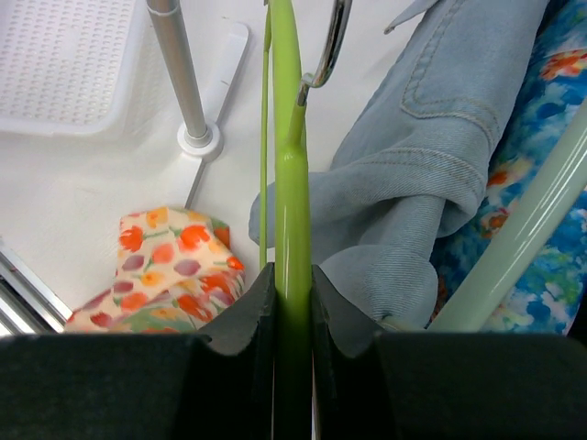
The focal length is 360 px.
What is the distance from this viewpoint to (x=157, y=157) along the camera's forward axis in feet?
1.581

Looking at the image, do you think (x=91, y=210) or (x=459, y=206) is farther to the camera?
(x=91, y=210)

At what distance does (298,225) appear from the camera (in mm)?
115

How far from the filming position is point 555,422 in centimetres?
2.9

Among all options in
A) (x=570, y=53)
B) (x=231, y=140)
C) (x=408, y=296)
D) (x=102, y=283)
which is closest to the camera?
(x=408, y=296)

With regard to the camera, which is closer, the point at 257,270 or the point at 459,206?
the point at 459,206

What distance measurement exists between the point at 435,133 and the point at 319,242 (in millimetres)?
100

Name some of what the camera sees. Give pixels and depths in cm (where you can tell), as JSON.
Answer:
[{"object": "white tray", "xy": [64, 55], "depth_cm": 49.4}, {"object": "green hanger", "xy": [292, 183]}]

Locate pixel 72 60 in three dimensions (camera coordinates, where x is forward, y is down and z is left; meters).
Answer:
(0.493, -0.228, 0.312)

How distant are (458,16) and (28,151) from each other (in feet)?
1.699

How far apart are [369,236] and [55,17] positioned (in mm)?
581

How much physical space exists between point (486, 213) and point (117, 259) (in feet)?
1.375

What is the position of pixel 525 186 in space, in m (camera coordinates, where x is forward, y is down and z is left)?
(0.192, -0.020, -0.123)

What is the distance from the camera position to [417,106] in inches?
7.53

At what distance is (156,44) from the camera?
51.3cm

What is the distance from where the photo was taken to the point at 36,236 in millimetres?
448

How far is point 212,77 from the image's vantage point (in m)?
0.496

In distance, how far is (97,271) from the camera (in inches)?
17.61
